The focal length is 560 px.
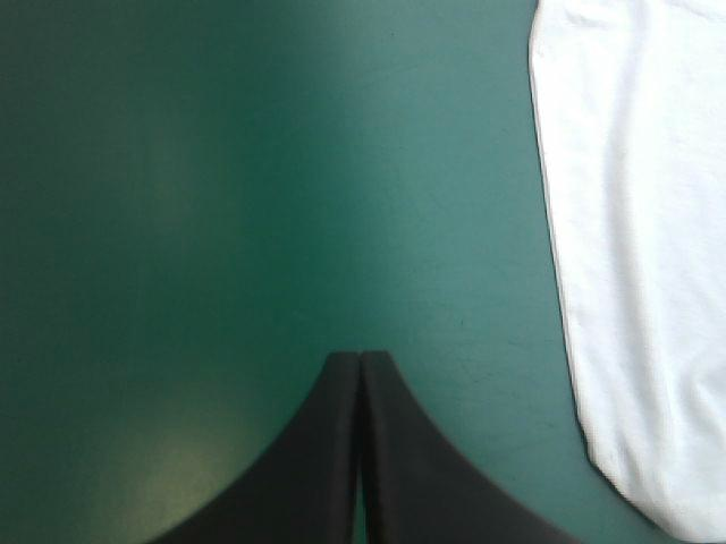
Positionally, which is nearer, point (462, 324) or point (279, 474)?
point (279, 474)

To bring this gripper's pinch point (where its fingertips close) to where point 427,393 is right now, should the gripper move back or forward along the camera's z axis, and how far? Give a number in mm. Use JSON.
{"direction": "forward", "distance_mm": 211}

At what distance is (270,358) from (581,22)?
313 millimetres

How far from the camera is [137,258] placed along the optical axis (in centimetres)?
38.0

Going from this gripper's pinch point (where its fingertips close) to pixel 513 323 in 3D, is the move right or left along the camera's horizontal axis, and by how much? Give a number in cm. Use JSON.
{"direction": "right", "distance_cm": 9.1}

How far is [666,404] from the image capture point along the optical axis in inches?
12.31

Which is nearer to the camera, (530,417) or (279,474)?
(279,474)

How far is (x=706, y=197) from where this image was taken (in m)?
0.345

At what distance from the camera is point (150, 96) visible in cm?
41.6

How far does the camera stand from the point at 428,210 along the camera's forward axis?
363 mm

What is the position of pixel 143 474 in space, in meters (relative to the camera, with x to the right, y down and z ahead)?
(-0.128, 0.138, 0.338)

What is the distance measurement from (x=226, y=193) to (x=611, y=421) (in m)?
0.276

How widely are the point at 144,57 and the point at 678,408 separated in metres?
0.425

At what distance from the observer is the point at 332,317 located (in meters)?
0.351

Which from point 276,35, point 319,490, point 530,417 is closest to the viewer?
point 319,490

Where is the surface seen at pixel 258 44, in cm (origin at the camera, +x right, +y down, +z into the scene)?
(-7.4, -14.8, 41.8)

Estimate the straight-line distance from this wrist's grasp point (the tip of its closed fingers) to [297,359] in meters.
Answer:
0.233

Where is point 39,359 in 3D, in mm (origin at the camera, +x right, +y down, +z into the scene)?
(-207, 75, 367)

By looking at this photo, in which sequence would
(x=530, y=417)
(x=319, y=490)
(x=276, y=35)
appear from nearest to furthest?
1. (x=319, y=490)
2. (x=530, y=417)
3. (x=276, y=35)

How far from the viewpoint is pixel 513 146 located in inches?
14.54

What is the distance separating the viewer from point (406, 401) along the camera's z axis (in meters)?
0.094

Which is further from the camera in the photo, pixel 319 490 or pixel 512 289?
pixel 512 289

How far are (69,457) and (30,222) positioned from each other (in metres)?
0.163

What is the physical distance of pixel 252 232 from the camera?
375mm

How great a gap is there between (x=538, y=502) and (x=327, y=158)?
245mm

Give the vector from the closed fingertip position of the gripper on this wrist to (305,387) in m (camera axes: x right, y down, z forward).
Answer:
(-0.033, 0.055, 0.220)

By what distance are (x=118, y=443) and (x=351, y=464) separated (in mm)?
310
